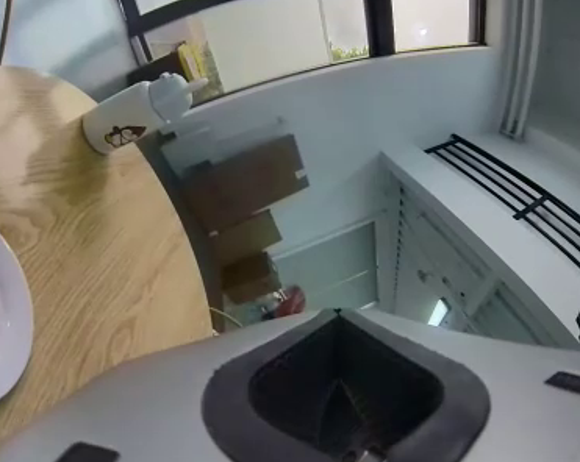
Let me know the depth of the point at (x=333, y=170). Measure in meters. ~2.662 m
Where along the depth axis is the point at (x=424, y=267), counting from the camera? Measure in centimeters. ~299.7 cm
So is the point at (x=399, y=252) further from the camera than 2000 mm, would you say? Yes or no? Yes
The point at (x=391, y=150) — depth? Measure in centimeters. ~255.0 cm
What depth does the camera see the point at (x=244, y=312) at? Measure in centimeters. ~390.5 cm
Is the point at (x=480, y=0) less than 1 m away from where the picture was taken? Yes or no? No
